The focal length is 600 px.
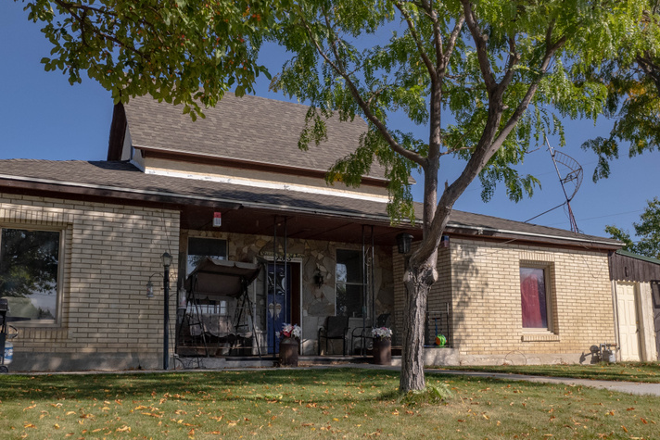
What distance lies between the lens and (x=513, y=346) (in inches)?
574

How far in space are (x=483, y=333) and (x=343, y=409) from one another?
8.73 m

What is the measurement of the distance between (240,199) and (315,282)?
12.8ft

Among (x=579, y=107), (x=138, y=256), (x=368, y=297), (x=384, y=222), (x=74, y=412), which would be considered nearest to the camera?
(x=74, y=412)

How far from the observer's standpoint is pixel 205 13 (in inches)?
237

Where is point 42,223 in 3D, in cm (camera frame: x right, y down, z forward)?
(-503, 6, 1031)

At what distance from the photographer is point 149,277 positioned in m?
10.9

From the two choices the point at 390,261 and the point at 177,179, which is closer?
the point at 177,179

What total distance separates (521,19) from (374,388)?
4.71m

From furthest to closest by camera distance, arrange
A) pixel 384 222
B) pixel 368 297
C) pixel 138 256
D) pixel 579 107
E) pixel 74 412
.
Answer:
1. pixel 368 297
2. pixel 384 222
3. pixel 138 256
4. pixel 579 107
5. pixel 74 412

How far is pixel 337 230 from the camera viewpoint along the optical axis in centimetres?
1395

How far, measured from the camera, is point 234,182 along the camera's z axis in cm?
1434

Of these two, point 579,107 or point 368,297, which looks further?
point 368,297

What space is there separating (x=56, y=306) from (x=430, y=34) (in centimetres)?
768

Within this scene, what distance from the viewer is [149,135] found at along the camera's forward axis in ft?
46.2

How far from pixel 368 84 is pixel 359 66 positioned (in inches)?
11.3

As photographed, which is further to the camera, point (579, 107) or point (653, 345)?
point (653, 345)

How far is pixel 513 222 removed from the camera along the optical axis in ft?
54.7

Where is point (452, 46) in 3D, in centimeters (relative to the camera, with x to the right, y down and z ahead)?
(160, -227, 817)

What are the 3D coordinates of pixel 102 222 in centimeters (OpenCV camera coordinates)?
(-409, 5, 1065)

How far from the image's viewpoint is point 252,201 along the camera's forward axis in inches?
462

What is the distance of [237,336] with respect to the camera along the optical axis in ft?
40.4

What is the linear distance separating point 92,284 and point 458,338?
318 inches
